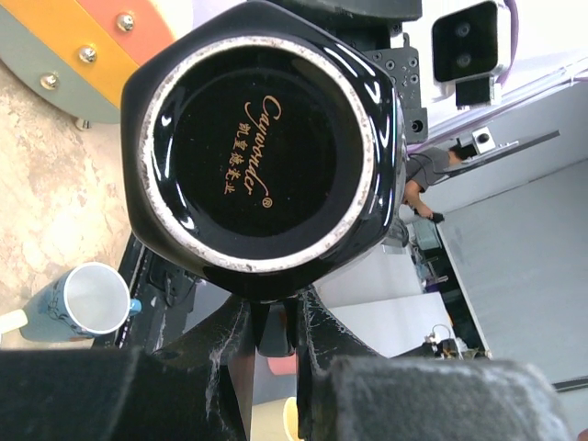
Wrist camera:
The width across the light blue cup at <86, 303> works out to 73 mm.
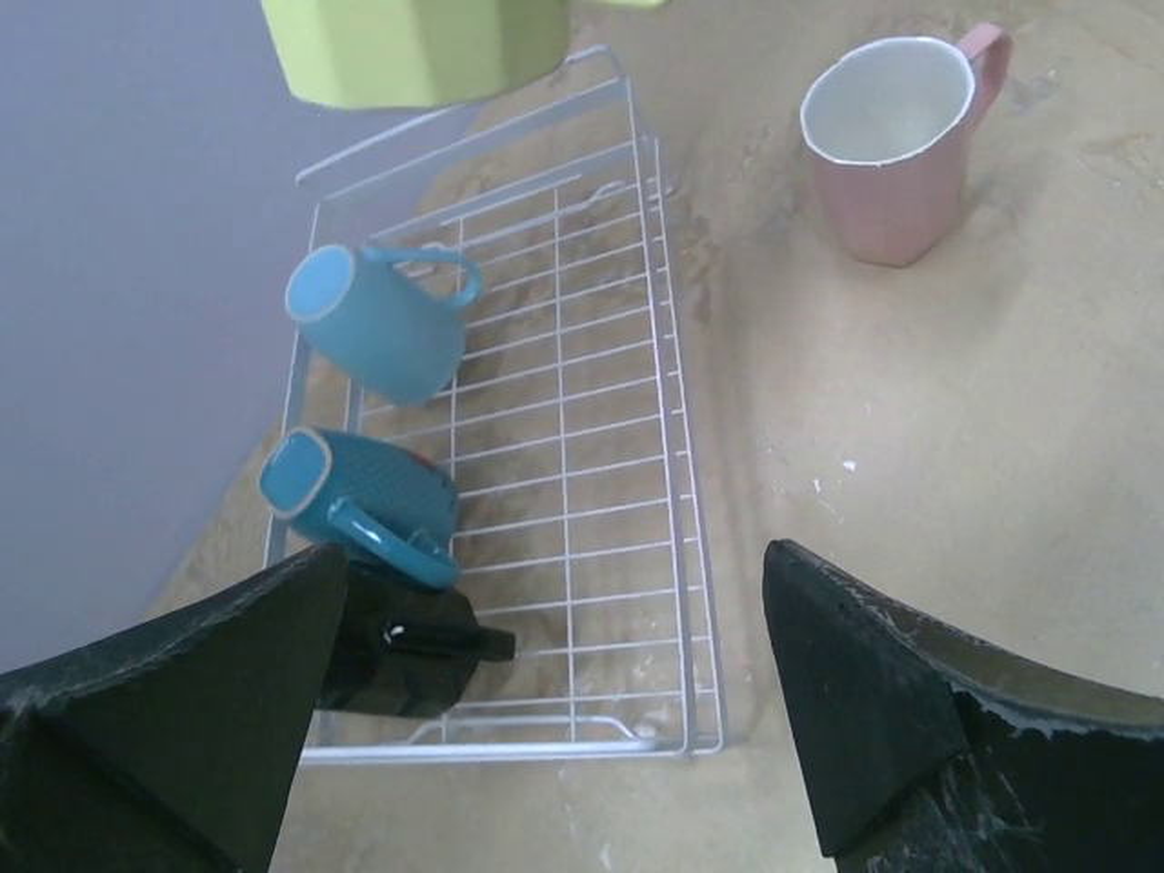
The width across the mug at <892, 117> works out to 89 mm.
